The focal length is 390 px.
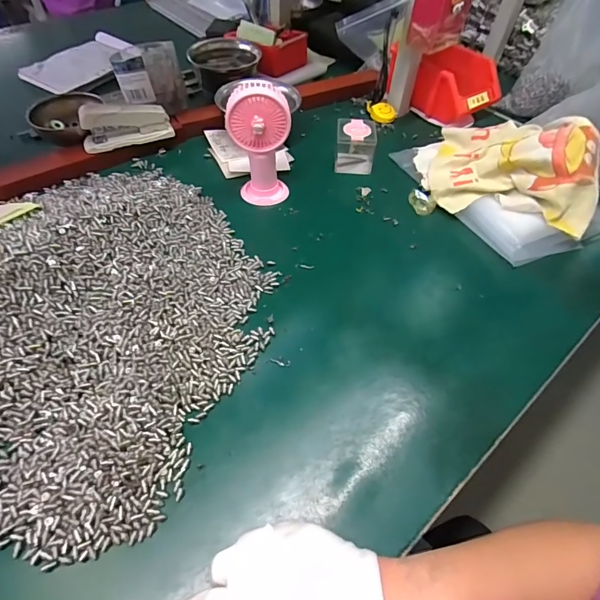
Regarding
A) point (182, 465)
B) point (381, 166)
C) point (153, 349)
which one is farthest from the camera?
point (381, 166)

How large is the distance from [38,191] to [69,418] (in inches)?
14.25

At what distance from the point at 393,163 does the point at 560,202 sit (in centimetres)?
22.9

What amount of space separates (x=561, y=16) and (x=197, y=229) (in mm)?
682

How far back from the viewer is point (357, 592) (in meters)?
0.23

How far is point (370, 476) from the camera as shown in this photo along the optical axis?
32.2 cm

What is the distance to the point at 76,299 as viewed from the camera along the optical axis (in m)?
0.41

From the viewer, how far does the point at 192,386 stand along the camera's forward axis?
360mm

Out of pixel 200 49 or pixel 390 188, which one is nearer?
pixel 390 188

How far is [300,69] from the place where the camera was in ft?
2.39

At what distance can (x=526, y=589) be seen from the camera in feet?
0.81

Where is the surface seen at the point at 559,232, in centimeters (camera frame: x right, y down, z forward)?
(32.8, -8.5, 49.0)

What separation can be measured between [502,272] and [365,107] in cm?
40.7

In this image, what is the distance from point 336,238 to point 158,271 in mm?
221

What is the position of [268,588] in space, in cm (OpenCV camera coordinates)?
(-1.9, 17.1, 23.0)

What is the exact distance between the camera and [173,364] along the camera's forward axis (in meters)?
0.37

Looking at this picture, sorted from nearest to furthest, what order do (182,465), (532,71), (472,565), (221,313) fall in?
1. (472,565)
2. (182,465)
3. (221,313)
4. (532,71)

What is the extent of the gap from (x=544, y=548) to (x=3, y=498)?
0.41m

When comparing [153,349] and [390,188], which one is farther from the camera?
[390,188]

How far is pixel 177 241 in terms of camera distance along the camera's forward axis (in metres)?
0.48

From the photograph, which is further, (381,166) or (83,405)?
(381,166)

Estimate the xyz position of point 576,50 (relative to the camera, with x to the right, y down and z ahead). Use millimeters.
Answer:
(436, -394, 610)

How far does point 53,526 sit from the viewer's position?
0.29 m
